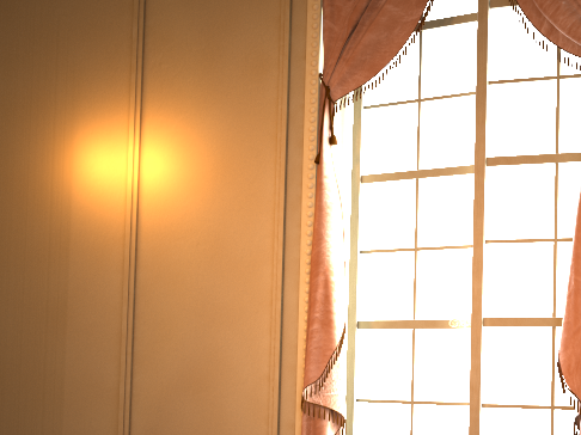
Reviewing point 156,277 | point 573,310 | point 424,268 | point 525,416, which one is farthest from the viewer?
point 156,277

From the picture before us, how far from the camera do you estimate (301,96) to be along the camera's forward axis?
4.48 m

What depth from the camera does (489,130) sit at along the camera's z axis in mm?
4099

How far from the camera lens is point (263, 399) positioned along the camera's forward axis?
435cm

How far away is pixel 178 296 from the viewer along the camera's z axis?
179 inches

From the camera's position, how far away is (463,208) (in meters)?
4.25

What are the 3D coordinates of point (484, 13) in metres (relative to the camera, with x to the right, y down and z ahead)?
(0.76, -0.79, 4.16)

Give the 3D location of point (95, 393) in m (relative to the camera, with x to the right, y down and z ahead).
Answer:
(-0.81, 0.74, 4.58)

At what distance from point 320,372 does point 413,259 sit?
635 millimetres

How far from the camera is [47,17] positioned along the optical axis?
4860 millimetres

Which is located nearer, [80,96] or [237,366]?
[237,366]

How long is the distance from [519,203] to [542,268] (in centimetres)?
27

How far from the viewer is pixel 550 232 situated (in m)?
3.92

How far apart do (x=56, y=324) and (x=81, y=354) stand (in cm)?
17

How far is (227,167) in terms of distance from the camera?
4.57 m

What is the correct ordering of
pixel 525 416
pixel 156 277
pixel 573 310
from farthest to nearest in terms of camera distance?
pixel 156 277
pixel 525 416
pixel 573 310

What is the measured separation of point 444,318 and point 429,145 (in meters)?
0.72

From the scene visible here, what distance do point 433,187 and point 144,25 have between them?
1.43m

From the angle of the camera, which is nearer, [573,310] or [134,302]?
[573,310]

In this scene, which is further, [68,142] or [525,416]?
[68,142]

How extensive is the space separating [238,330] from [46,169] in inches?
42.8

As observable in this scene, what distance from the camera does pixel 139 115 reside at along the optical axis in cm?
471

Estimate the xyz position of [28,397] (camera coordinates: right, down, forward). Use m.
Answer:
(-1.09, 0.76, 4.62)
